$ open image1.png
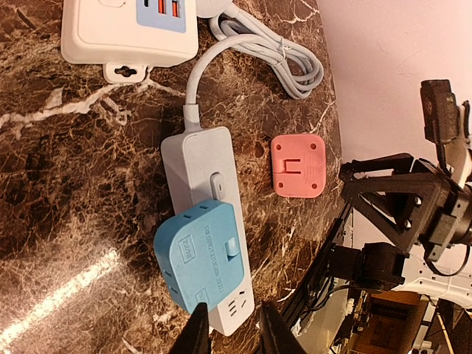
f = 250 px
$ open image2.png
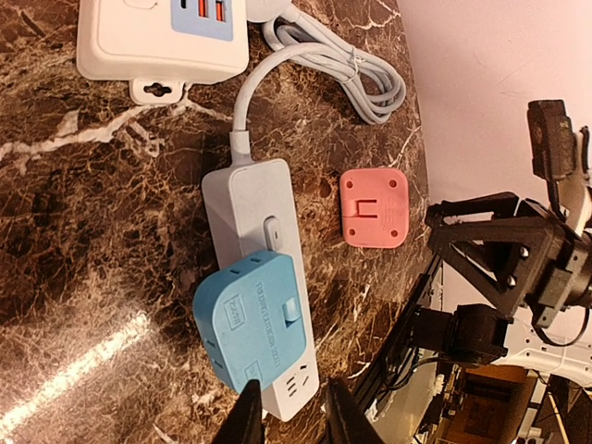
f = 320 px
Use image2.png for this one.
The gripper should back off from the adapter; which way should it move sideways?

right

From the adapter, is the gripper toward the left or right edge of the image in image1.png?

right

